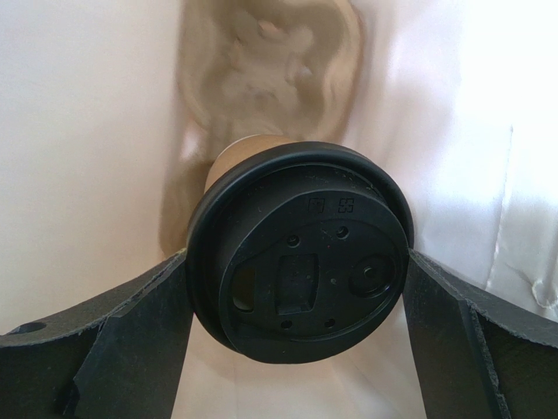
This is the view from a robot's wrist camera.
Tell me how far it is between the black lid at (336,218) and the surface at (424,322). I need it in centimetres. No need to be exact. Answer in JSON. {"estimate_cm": 4}
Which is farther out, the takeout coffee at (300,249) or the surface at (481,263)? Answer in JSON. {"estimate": "surface at (481,263)"}
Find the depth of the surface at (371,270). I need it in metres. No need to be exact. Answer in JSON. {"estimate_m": 0.13}
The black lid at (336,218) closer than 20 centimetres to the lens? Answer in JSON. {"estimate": true}
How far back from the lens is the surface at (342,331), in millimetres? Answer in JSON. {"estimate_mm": 138}
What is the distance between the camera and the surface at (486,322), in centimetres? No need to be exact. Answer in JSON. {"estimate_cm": 8}
